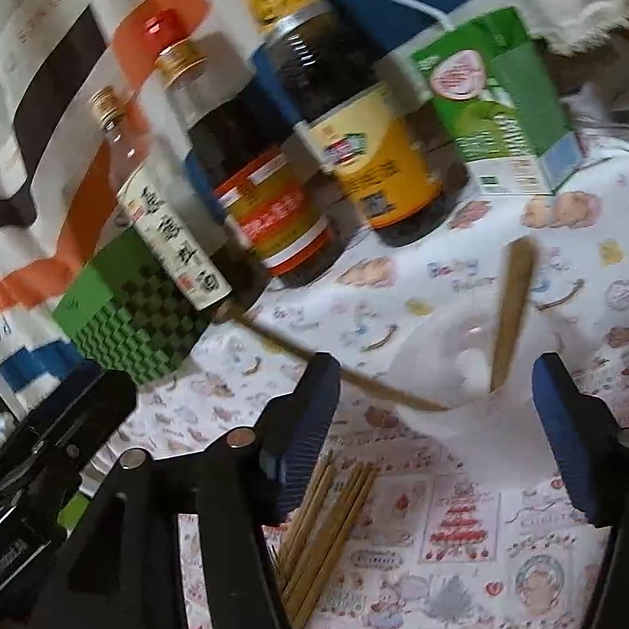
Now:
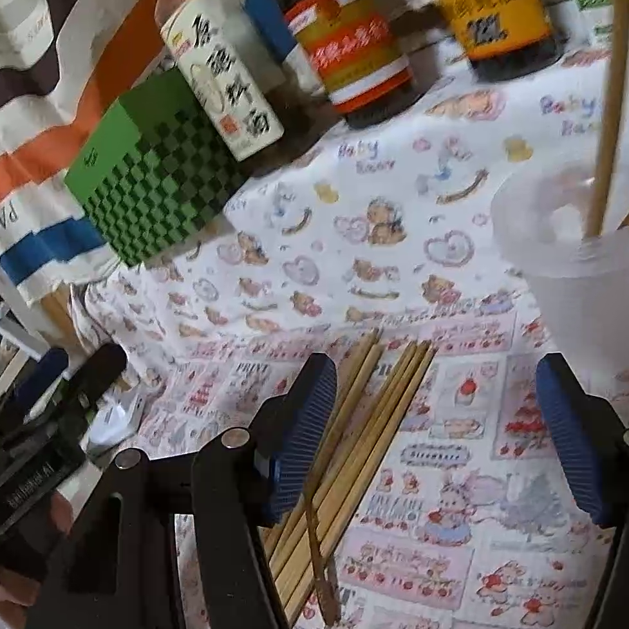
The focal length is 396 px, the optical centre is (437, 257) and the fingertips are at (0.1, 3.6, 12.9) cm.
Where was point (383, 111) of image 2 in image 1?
[309, 271]
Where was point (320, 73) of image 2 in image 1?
[251, 241]
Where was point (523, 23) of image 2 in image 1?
[407, 194]
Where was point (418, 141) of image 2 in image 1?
[335, 307]
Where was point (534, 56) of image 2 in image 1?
[425, 217]
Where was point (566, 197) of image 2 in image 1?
[469, 342]
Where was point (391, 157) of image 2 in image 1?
[315, 319]
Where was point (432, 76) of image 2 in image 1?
[352, 226]
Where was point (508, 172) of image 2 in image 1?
[416, 324]
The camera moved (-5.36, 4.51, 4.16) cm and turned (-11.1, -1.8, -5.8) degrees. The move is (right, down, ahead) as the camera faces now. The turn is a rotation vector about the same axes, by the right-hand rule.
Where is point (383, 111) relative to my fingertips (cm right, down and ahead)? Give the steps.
Match in image 1: (309, 271)
Lens distortion: too large to triangulate
Estimated depth ≈ 25.7 cm
Right of the camera ≈ -3.7 cm
Down from the camera ≈ -10.0 cm
Offset = (right, down, depth) - fingertips = (-3.7, -10.0, 25.7) - (0.1, 3.6, 12.9) = (-3.8, -13.6, 12.8) cm
If I closed now, would that point be between the fingertips? no
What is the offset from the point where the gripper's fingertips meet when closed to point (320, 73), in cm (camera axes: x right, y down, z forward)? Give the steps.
Match in image 1: (251, 241)
Lens distortion: too large to triangulate
Estimated depth ≈ 24.5 cm
Right of the camera ≈ -8.1 cm
Down from the camera ≈ -12.7 cm
Offset = (right, down, depth) - fingertips = (-8.1, -12.7, 24.5) - (0.1, 3.6, 12.9) = (-8.2, -16.3, 11.6) cm
If I closed now, would that point be between the fingertips? no
